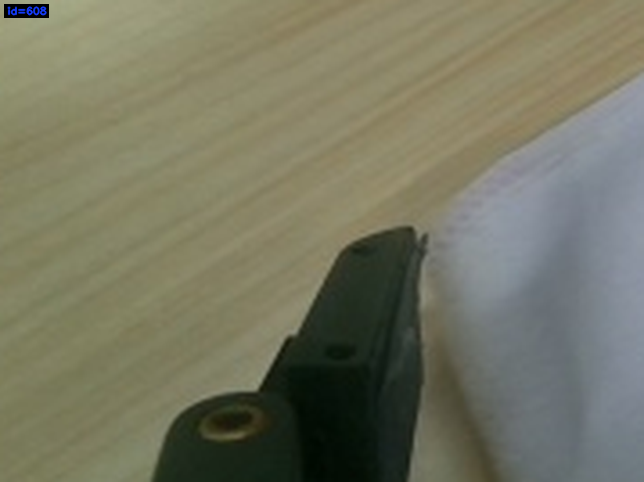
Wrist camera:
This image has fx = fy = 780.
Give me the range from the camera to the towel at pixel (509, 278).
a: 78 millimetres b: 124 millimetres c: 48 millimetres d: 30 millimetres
b
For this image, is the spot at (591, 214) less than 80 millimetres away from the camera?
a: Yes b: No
b
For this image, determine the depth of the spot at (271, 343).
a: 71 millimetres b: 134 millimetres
b
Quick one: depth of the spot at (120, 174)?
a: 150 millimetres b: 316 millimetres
a
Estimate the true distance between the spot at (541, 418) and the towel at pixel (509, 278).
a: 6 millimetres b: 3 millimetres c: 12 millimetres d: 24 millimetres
d
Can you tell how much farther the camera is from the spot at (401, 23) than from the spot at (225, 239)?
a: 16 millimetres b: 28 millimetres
b
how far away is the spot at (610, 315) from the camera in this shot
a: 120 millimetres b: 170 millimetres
a
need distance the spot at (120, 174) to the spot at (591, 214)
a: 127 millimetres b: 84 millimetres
b
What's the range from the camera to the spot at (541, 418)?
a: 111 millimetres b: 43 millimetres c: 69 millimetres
a
